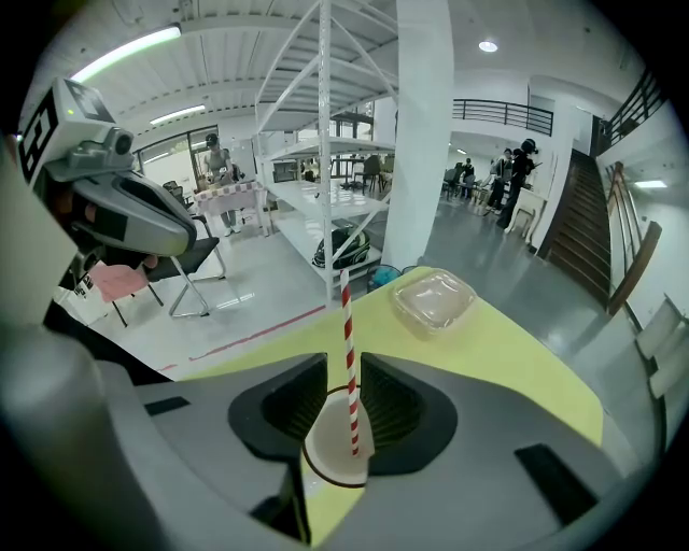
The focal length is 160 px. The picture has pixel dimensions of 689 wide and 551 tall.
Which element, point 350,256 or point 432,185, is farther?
point 350,256

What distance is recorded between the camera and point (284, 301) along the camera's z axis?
122.3cm

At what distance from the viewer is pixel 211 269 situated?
1501mm

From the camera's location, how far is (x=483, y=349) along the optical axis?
0.747ft

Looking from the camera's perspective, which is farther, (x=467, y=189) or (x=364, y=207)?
(x=467, y=189)

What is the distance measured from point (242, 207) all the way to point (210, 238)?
3.102ft

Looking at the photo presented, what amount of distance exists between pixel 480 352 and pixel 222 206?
2.47m

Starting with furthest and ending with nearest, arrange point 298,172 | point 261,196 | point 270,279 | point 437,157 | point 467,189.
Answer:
1. point 467,189
2. point 298,172
3. point 261,196
4. point 270,279
5. point 437,157

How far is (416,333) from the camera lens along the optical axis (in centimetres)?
26.6

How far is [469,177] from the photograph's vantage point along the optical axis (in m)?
3.76

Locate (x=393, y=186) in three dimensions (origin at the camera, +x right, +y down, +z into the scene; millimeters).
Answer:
(314, -555, 923)

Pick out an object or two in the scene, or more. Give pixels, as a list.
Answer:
- red-and-white striped straw (348, 344)
- paper cup (338, 451)

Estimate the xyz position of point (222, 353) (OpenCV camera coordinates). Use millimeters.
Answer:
(-786, 510, 849)

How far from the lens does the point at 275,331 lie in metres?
1.01

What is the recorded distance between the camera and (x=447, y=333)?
261 mm

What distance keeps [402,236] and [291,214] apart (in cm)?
206.1

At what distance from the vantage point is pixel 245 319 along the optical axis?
1076 mm

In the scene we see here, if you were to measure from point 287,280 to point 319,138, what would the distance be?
1.12m
